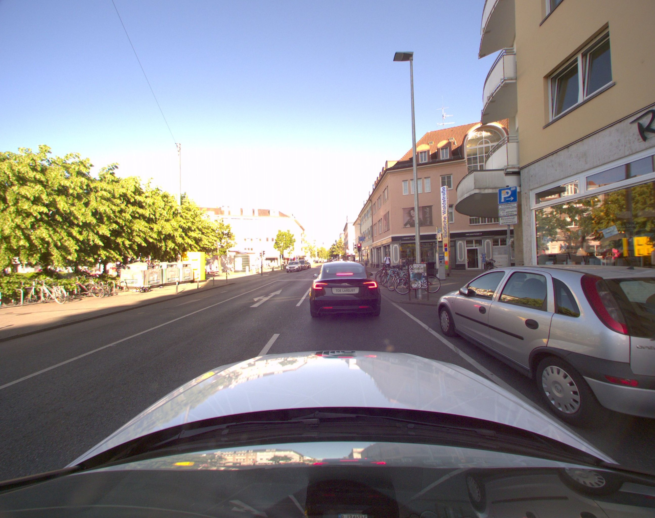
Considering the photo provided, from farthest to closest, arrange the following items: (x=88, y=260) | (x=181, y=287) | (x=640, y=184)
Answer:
(x=181, y=287) → (x=88, y=260) → (x=640, y=184)

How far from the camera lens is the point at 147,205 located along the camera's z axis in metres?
15.4

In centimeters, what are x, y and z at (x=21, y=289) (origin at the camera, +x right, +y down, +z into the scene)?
(-1227, 126, 968)

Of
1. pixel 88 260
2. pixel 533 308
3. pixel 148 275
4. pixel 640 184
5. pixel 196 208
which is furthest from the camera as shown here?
pixel 196 208

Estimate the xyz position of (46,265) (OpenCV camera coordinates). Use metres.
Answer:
(-13.75, 0.36, 11.78)

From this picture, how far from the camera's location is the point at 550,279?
2606 mm

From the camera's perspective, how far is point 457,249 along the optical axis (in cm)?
2497

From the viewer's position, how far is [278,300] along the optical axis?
31.1 feet

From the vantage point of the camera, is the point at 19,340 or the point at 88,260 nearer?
the point at 19,340

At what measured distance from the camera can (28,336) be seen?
601 centimetres

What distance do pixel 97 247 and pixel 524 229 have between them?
19469mm

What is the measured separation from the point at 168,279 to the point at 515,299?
18492 mm

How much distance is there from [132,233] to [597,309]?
18945 mm

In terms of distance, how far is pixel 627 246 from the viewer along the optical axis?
5592 mm

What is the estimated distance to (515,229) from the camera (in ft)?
35.4

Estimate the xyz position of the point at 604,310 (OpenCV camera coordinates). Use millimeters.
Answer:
(2385, 459, 2150)

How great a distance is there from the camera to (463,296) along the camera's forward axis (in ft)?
13.5

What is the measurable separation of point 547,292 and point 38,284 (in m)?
16.7

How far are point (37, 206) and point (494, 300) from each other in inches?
618

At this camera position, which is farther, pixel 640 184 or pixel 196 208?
pixel 196 208

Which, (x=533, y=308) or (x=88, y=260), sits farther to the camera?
(x=88, y=260)

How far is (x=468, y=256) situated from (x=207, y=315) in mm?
29245

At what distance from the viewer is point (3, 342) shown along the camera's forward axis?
565 centimetres
